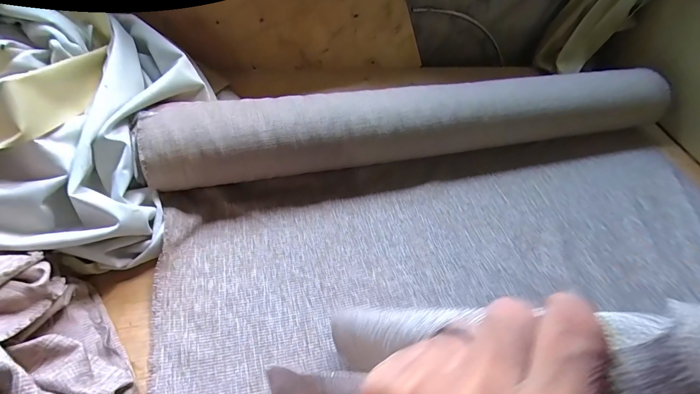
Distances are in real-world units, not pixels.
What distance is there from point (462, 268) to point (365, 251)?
22.3 cm

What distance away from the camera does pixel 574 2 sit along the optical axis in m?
1.257

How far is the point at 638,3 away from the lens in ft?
3.423

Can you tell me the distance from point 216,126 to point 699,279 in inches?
45.10

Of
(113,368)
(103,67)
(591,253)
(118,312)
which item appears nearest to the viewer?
(113,368)

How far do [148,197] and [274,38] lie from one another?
693 millimetres

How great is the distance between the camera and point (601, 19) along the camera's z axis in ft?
3.813

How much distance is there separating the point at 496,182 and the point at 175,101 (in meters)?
0.839

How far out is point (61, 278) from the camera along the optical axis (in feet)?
1.862

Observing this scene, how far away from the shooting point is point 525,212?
2.769ft

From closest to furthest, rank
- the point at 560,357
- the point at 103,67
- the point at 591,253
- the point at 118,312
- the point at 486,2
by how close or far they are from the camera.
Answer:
the point at 560,357 → the point at 118,312 → the point at 103,67 → the point at 591,253 → the point at 486,2

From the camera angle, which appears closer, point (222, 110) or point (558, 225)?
point (222, 110)

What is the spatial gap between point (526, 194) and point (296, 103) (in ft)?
2.158

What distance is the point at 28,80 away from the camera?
572 mm

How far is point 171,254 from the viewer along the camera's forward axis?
2.175ft

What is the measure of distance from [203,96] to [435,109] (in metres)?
0.572

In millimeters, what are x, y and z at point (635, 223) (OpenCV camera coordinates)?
(740, 69, 835)

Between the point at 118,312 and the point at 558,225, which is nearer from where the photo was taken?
the point at 118,312

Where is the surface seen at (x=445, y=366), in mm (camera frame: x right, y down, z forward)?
(35, 62, 118)

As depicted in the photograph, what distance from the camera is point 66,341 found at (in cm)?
51.2

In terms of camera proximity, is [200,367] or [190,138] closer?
[200,367]

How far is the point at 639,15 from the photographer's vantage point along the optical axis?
1007 millimetres

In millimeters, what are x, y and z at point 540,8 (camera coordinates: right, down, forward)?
(762, -756, 1287)
